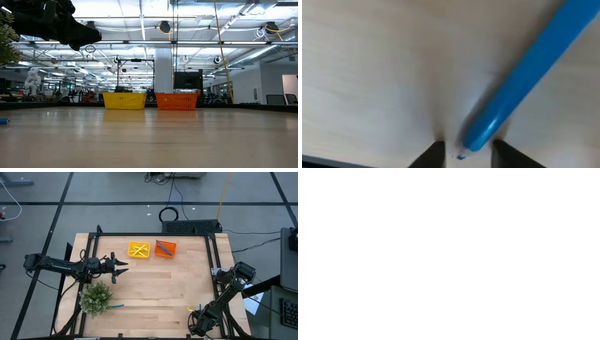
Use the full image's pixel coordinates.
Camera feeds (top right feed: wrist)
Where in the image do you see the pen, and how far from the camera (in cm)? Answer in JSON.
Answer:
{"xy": [561, 28], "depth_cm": 7.6}

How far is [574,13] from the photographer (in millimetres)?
72

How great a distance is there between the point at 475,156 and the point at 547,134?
0.104 feet

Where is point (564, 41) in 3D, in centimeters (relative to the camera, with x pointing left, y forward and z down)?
(-3.1, 7.8, -1.1)

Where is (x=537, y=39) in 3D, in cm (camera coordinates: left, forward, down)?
(-2.4, 7.9, -1.2)

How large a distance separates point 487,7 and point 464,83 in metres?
0.03

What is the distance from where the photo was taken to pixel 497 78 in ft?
0.30

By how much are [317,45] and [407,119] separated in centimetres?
4.2

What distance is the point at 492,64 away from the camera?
0.287ft

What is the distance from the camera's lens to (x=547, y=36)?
0.08 metres

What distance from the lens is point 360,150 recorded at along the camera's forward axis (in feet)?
0.39

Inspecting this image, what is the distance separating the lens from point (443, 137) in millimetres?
113

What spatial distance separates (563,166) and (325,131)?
113 millimetres

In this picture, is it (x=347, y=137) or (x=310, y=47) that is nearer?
(x=310, y=47)

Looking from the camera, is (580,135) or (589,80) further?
(580,135)

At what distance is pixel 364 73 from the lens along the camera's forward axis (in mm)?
89

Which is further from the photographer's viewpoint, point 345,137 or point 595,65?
point 345,137

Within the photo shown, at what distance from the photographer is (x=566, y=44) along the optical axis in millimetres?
78
